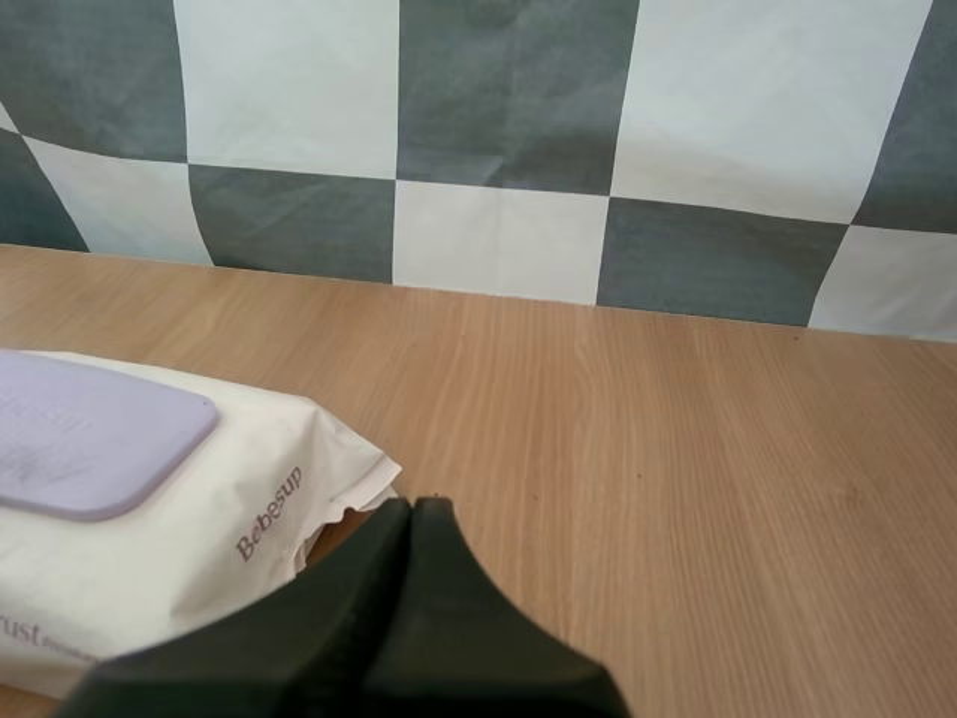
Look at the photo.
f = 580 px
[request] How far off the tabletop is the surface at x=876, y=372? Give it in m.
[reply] 0.000
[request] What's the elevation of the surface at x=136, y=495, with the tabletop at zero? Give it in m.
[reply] 0.073
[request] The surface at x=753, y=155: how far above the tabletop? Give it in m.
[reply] 0.118
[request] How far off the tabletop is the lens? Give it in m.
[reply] 0.216
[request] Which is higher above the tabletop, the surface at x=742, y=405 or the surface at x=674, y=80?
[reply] surface at x=674, y=80
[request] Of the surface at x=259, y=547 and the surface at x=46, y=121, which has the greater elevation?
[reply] surface at x=46, y=121
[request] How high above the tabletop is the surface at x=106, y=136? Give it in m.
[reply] 0.091
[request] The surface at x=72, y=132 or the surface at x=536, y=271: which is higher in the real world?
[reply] surface at x=72, y=132
